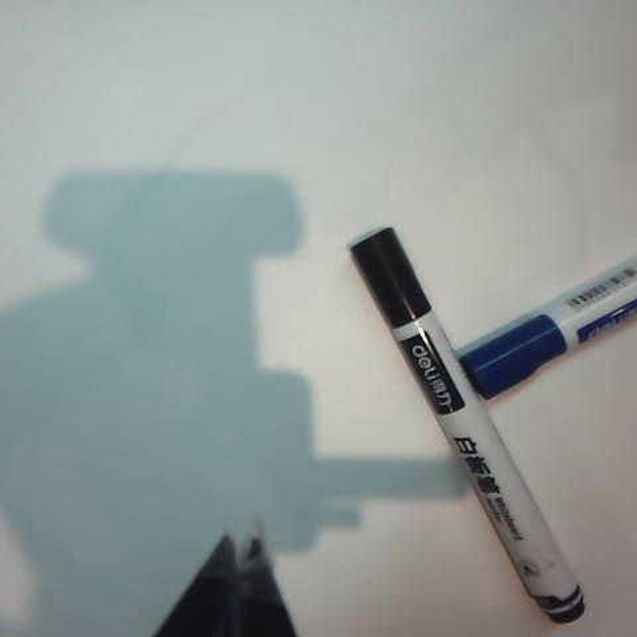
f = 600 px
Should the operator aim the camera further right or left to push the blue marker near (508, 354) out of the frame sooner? Left
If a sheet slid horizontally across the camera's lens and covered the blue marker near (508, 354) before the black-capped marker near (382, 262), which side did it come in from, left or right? Right
